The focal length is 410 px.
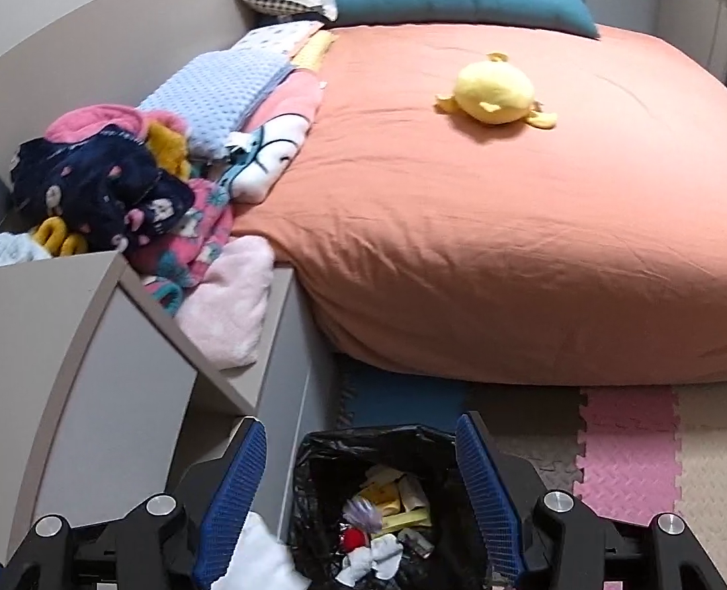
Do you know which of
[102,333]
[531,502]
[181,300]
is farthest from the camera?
[181,300]

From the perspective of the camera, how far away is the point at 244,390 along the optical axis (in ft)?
1.826

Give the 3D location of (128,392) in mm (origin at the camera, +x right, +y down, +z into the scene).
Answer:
(-201, 80, 298)

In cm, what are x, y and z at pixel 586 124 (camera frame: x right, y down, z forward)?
(52.6, -41.4, 80.3)

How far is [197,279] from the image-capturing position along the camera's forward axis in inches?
23.67

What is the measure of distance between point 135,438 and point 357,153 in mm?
667

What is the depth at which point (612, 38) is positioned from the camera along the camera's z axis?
1243 mm

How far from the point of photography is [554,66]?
1.026 metres

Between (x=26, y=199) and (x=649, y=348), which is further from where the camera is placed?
(x=649, y=348)

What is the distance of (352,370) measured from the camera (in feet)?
3.314

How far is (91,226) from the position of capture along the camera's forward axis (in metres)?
0.462

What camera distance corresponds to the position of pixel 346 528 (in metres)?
0.736

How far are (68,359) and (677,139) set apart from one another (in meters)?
1.222

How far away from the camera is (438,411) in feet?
3.010

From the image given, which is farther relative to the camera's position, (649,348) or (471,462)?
(649,348)

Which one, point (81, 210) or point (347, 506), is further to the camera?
point (347, 506)

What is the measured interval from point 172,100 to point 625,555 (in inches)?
37.05

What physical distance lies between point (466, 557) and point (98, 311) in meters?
0.655

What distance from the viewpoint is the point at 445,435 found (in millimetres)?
666

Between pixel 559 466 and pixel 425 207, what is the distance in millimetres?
643

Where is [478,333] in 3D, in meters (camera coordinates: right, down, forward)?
(0.217, 0.072, 0.743)

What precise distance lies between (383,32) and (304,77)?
644 mm

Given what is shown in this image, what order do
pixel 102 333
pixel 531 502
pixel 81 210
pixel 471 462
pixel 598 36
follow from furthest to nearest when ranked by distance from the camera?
pixel 598 36 > pixel 81 210 > pixel 102 333 > pixel 471 462 > pixel 531 502
